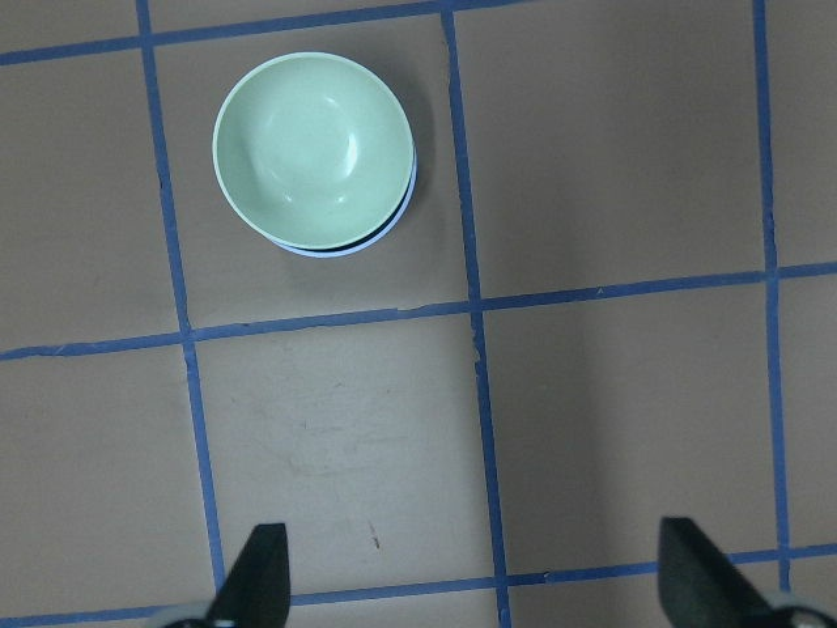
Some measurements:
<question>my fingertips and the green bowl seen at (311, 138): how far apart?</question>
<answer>I estimate 38.4 centimetres.</answer>
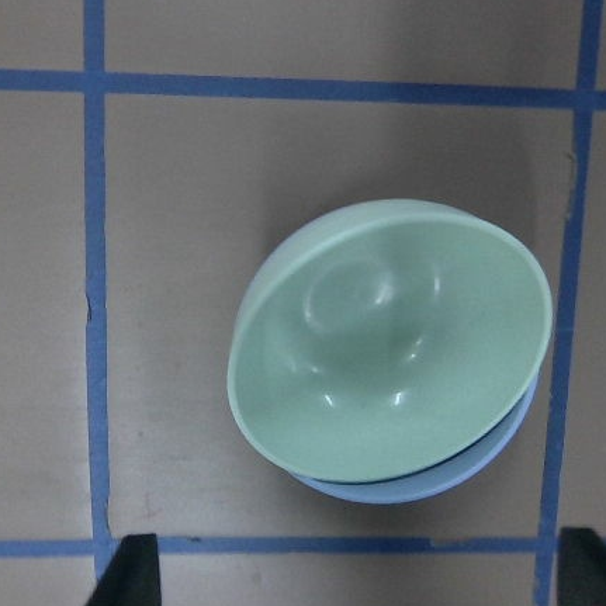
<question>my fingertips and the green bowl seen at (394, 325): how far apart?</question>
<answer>I estimate 17.7 centimetres.</answer>
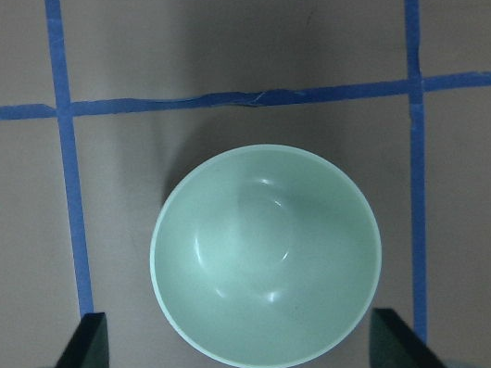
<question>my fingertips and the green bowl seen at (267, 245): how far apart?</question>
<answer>I estimate 14.5 centimetres.</answer>
